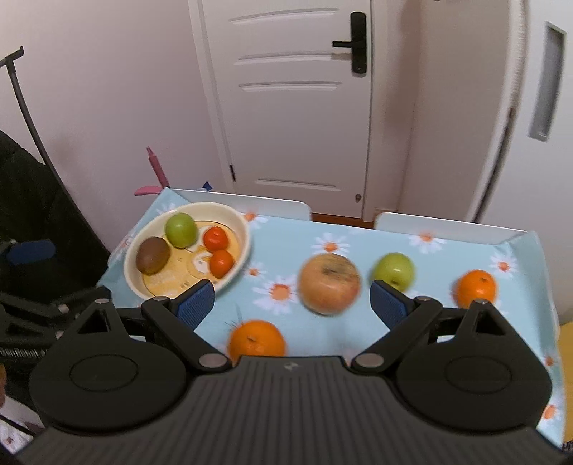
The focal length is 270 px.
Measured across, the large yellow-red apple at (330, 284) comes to 72 millimeters.
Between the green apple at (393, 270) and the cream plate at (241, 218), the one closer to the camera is the green apple.
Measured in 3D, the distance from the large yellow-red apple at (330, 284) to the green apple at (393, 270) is 83 millimeters.
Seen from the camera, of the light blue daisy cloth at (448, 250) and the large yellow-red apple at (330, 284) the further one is the light blue daisy cloth.
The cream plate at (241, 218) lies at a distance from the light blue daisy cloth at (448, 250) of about 323 millimeters.
